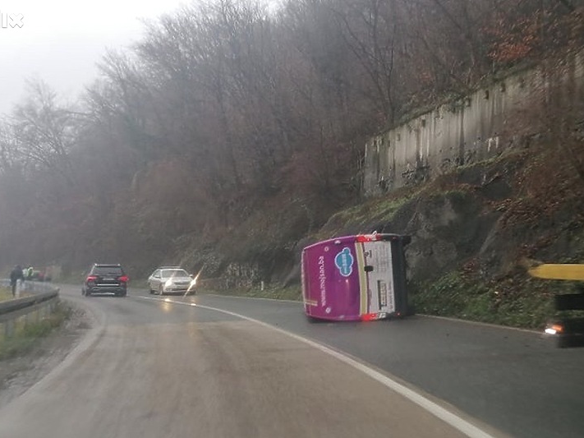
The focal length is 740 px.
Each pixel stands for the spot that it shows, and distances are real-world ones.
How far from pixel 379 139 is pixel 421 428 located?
90.0 ft

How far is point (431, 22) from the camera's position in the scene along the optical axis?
29.7 m

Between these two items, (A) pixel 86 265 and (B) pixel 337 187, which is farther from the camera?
(A) pixel 86 265

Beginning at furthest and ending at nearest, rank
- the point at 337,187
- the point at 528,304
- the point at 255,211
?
the point at 255,211
the point at 337,187
the point at 528,304

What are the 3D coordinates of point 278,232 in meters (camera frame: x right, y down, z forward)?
(-0.72, 0.77, 40.60)

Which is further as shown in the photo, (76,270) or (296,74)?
(76,270)

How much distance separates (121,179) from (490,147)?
5842 centimetres

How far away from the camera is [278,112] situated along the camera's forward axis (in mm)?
43040

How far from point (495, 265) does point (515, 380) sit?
375 inches

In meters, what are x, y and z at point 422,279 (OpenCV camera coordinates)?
(3.52, 1.64, 19.85)

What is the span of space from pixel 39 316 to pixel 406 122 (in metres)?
17.2

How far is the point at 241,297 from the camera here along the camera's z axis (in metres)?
33.1

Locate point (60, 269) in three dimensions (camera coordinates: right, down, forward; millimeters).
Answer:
(-23026, 5062, 73445)

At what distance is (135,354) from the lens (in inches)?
487

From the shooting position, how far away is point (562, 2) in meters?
18.6

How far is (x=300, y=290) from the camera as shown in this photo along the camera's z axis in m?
30.4

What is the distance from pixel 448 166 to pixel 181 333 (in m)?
13.3

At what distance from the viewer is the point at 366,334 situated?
14.2 m

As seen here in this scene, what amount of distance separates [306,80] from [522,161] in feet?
73.2

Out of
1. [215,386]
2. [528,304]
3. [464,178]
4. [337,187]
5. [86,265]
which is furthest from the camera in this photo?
[86,265]

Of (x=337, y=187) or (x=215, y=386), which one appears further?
(x=337, y=187)

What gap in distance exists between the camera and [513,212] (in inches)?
742

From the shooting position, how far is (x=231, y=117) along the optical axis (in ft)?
157
